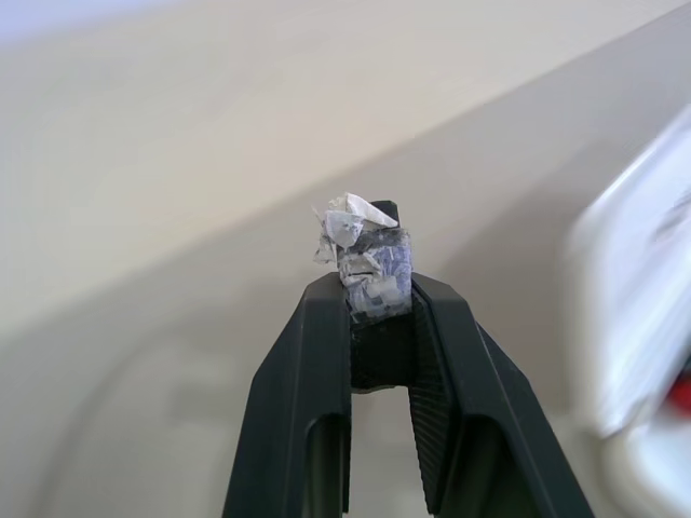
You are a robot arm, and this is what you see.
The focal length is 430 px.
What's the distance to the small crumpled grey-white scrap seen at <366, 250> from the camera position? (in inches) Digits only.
3
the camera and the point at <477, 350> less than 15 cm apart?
Yes
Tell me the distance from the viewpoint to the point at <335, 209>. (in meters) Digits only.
0.09
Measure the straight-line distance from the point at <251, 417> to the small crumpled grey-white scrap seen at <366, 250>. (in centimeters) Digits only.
4
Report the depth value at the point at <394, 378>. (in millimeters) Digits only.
81
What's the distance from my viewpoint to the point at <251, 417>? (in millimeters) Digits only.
62
